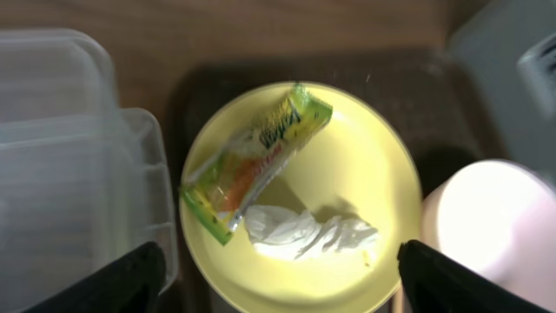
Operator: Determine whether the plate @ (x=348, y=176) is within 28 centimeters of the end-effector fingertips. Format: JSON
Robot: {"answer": true}
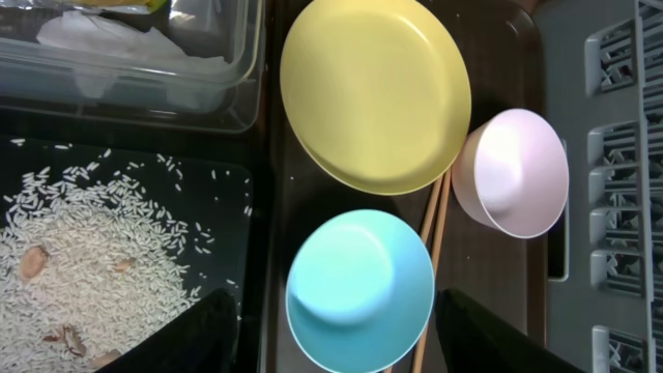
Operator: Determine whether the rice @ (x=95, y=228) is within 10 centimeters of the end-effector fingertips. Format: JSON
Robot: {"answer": false}
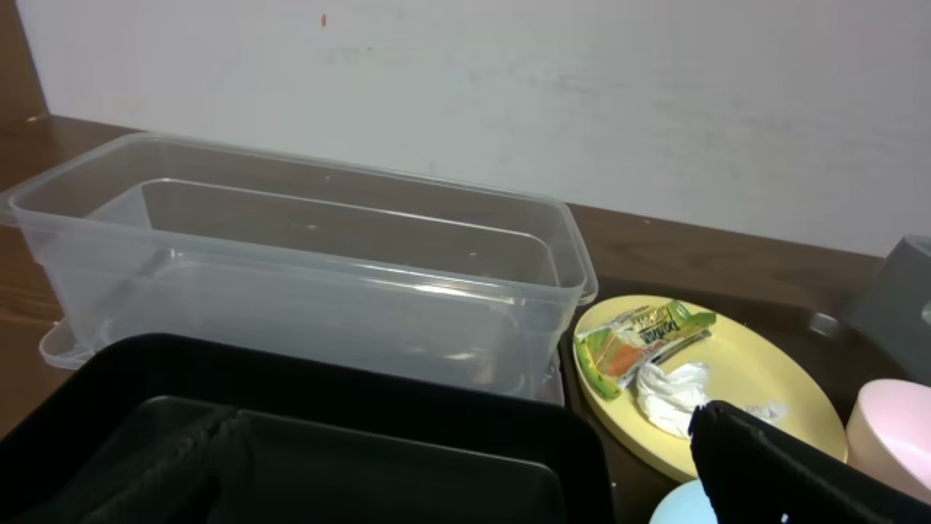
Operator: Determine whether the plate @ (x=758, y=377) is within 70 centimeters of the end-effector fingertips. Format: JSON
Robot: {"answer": true}
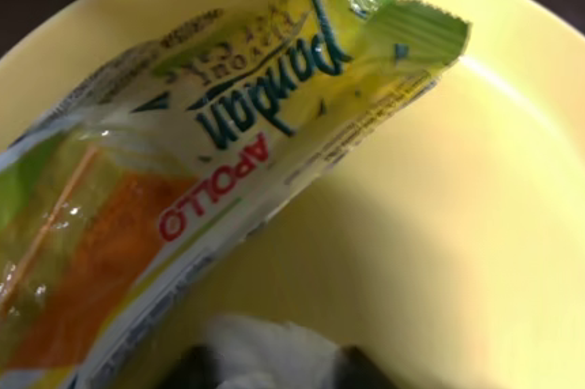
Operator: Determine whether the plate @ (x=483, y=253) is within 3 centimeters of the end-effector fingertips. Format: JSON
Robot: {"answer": false}
